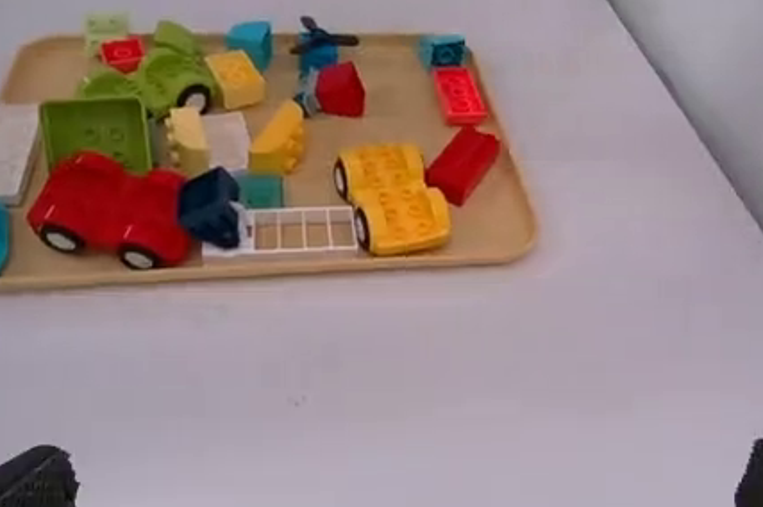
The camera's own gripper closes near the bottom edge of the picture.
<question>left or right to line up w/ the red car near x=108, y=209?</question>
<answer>left</answer>
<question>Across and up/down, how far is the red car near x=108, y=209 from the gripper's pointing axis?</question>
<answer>0.183 m to the left / 0.102 m down</answer>
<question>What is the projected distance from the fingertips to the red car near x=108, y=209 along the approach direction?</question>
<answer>about 0.312 m</answer>
